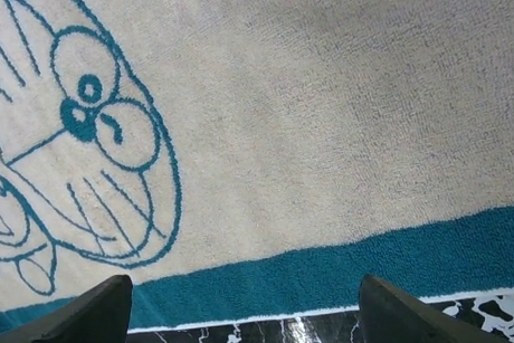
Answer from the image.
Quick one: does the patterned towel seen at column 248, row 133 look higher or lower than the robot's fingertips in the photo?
Higher

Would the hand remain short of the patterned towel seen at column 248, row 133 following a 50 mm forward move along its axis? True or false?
True

